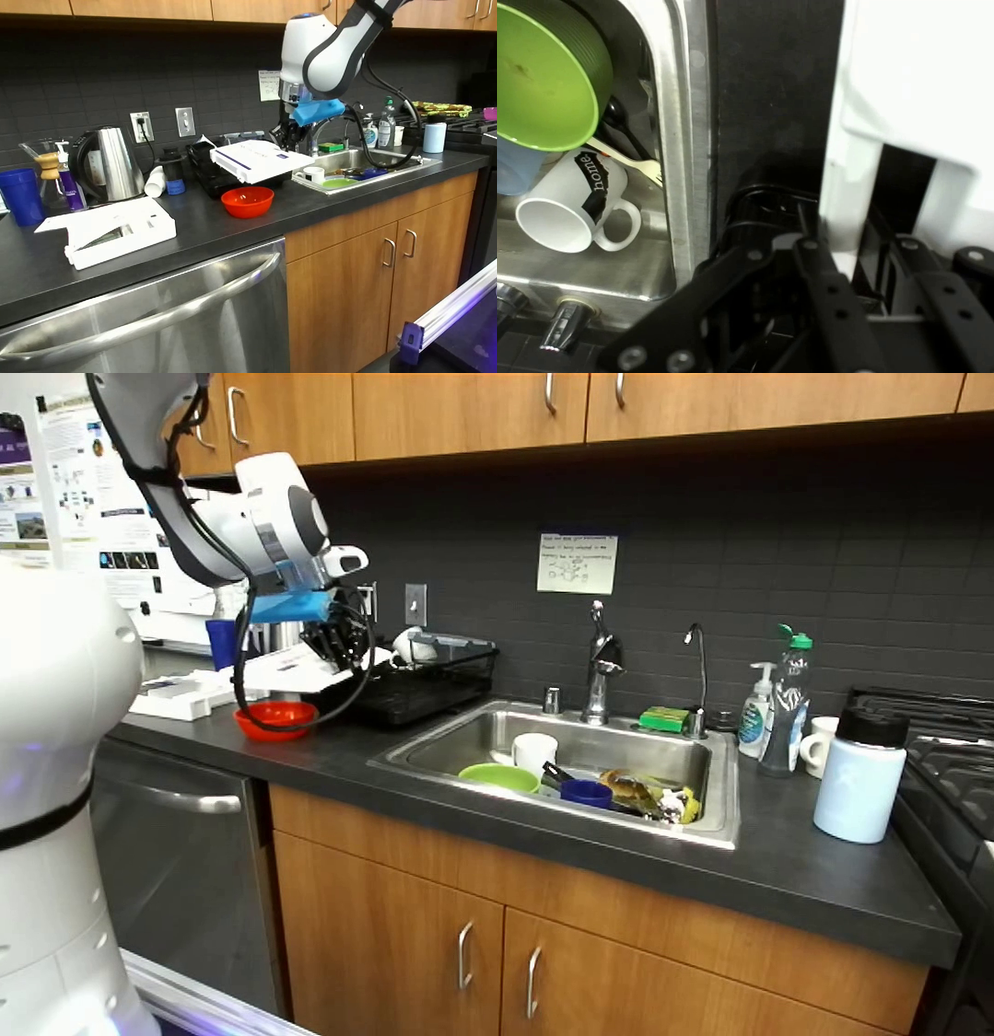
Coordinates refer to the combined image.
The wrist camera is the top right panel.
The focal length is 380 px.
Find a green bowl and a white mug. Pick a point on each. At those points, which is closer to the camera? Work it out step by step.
Green bowl: pixel (515, 77), depth ≈ 36.3 cm
White mug: pixel (570, 201), depth ≈ 41.4 cm
Comparison: 36.3 < 41.4
Closer: green bowl
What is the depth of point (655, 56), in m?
0.245
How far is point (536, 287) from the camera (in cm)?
47.2
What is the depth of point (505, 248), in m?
0.498
